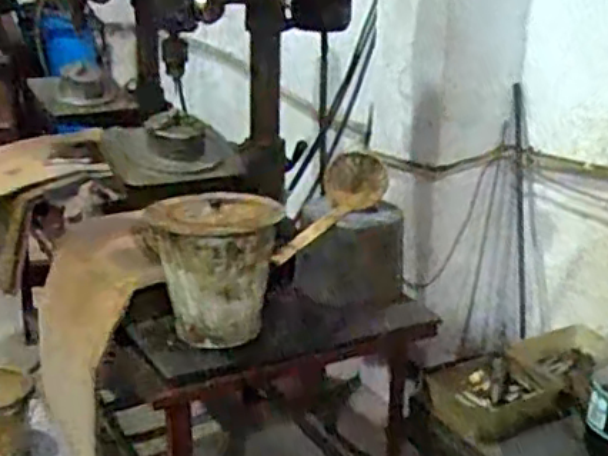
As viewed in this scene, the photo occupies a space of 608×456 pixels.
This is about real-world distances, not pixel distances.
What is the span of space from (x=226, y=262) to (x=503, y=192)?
1030mm

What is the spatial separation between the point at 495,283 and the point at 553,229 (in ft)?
0.74

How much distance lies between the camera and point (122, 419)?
2.35 m

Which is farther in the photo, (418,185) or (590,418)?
(418,185)

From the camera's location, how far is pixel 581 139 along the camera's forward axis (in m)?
2.07

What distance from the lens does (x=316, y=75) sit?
2654 millimetres

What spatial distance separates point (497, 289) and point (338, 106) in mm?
876

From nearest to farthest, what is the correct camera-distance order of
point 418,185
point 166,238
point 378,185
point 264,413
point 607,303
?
1. point 166,238
2. point 378,185
3. point 607,303
4. point 418,185
5. point 264,413

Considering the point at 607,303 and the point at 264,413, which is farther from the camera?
the point at 264,413

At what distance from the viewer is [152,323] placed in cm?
159.5

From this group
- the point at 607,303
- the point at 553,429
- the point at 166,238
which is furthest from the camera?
the point at 607,303

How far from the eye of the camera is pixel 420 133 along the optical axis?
223.9 centimetres

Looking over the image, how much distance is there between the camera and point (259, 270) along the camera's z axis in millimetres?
1458

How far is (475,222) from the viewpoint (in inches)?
87.82

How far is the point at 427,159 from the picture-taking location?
223.2 cm

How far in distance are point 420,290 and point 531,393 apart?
2.083 ft

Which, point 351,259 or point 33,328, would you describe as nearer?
point 351,259

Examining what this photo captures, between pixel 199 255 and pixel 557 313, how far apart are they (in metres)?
1.16

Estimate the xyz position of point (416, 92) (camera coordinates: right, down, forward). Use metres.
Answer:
(0.329, -0.398, 2.319)

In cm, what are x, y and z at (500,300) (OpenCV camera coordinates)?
(55.5, 20.6, 223.3)

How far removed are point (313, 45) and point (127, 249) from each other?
1.05 metres

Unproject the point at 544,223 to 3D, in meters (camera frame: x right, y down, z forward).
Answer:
(0.658, -0.012, 2.153)

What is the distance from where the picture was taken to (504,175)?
85.67 inches
